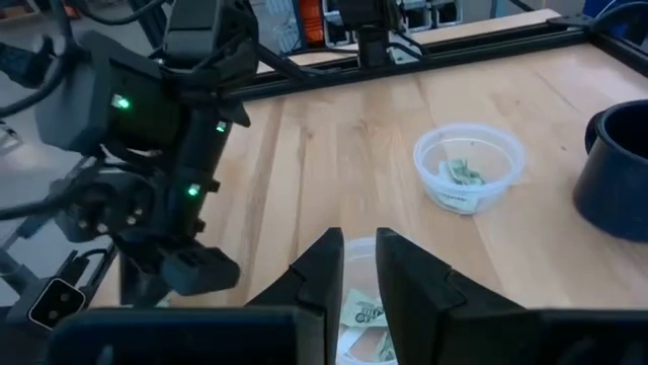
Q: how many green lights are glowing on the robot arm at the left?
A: three
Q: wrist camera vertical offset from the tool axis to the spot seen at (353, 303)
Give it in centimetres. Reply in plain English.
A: In the wrist view, the vertical jog that puts the tool tip in line with the spot seen at (353, 303) is 14.6 centimeters down.
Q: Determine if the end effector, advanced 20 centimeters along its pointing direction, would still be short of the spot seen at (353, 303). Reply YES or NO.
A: NO
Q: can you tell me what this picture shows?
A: a black gripper is over a wooden table with clear plastic tubs holding small green and white packets, a dark mug on the right and another black robot arm on the left.
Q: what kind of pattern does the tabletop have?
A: light wood grain planks
